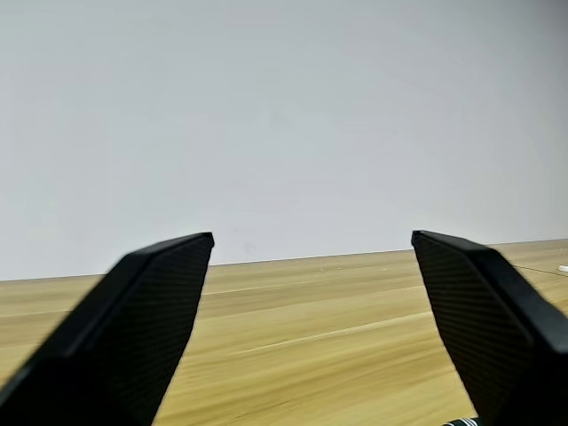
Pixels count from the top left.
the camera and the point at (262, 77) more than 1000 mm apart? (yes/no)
no
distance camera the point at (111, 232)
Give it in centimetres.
55.8 cm
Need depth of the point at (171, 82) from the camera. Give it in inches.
21.8 in
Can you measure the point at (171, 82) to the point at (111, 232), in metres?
0.332 m
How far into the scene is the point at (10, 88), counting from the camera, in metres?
0.484 m
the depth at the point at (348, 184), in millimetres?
706 mm
